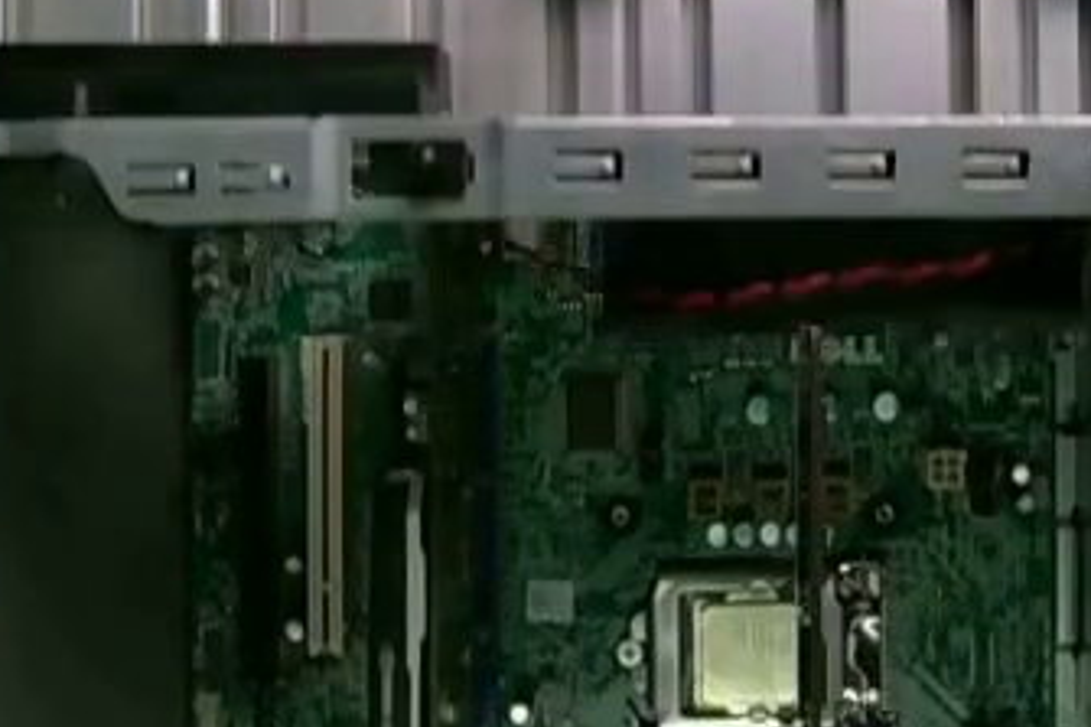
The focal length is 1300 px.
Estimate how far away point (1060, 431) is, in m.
0.381
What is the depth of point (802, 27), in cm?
38.1
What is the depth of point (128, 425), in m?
0.318
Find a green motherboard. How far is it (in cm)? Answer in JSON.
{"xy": [503, 513], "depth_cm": 36.4}
